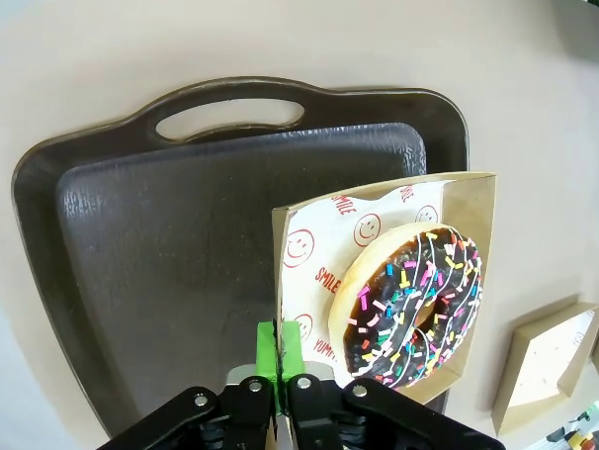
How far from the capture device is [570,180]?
0.862 feet

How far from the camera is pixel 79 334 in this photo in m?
0.21

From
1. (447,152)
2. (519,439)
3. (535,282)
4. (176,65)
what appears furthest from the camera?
(519,439)

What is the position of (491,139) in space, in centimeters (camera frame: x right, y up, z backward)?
(14.5, 6.4, -23.8)

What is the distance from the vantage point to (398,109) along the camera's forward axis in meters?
0.21

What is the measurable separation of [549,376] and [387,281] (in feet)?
1.21

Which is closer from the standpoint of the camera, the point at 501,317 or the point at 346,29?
the point at 346,29

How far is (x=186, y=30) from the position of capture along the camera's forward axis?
0.19 metres

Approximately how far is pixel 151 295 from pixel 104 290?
0.04m

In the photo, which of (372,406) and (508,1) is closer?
(372,406)

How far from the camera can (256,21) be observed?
19.2 centimetres

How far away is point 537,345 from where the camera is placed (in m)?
0.31

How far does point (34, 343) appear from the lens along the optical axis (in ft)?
0.73

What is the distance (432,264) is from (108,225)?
7.56 inches

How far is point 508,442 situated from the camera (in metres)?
0.36

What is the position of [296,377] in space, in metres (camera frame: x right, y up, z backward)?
(-0.001, -0.046, -0.101)

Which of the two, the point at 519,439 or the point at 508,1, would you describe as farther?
the point at 519,439

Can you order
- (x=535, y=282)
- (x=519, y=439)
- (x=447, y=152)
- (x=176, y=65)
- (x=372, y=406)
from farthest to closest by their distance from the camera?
(x=519, y=439) → (x=535, y=282) → (x=447, y=152) → (x=176, y=65) → (x=372, y=406)

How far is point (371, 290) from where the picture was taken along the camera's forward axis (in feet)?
0.48

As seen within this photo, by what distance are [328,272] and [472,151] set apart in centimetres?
15.9

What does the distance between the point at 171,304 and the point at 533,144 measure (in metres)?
0.30

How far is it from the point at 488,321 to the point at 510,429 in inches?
6.71

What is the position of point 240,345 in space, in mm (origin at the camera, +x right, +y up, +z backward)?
(-42, -87, -246)
